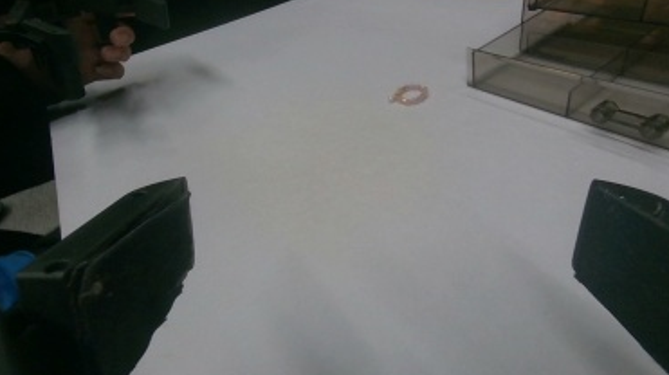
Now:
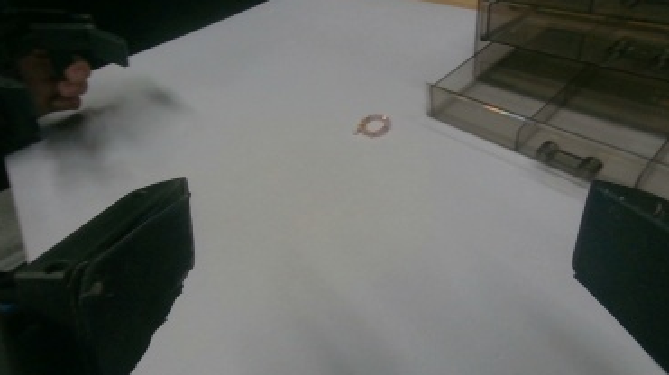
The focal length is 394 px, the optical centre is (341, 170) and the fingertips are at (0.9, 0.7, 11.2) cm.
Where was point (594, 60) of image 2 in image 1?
[660, 19]
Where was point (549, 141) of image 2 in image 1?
[606, 100]
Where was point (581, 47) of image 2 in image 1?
[646, 5]
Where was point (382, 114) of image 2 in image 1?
[420, 83]
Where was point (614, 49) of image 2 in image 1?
out of view
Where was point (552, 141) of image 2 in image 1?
[611, 100]
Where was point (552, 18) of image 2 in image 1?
out of view
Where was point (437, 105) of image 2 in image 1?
[479, 75]
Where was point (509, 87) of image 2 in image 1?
[559, 58]
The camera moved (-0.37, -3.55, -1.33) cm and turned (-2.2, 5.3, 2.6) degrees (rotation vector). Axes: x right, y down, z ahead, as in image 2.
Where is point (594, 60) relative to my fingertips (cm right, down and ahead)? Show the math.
Match in image 1: (660, 19)
Lens distortion: small
Without the rotation = (660, 19) rotated by (2.2, -5.3, -2.6) degrees = (601, -1)
Parallax in y = -1 - 60 = -61 px
Pixels from centre = -1 - 170 = -171 px
Depth = (focal length · move down - pixels from centre · move ahead) / parallax = (394 · (-3.55) - (-171) · (-1.33)) / (-61) = (-1398.7 - 227.43) / (-61) = -1626.13 / (-61) = 26.7 cm
Right of the camera ≈ 17.3 cm
Down from the camera ≈ -7.6 cm
Offset = (right, down, depth) - fingertips = (17.3, -7.6, 26.7) - (0.9, 0.7, 11.2) = (16.4, -8.3, 15.5) cm
Between the fingers? no
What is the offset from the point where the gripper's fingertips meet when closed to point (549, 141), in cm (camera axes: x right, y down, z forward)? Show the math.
Match in image 1: (606, 100)
Lens distortion: small
Without the rotation = (606, 100) rotated by (2.2, -5.3, -2.6) degrees = (554, 78)
Parallax in y = 78 - 141 = -63 px
Pixels from centre = 78 - 170 = -92 px
Depth = (focal length · move down - pixels from centre · move ahead) / parallax = (394 · (-3.55) - (-92) · (-1.33)) / (-63) = (-1398.7 - 122.36) / (-63) = -1521.06 / (-63) = 24.1 cm
Right of the camera = (x - centre x) · depth / focal length = (549 - 341) · 24.1 / 394 = 12.7 cm
Down from the camera = (y - centre y) · depth / focal length = (141 - 170) · 24.1 / 394 = -1.8 cm
Offset = (right, down, depth) - fingertips = (12.7, -1.8, 24.1) - (0.9, 0.7, 11.2) = (11.8, -2.5, 12.9) cm
Between the fingers? no
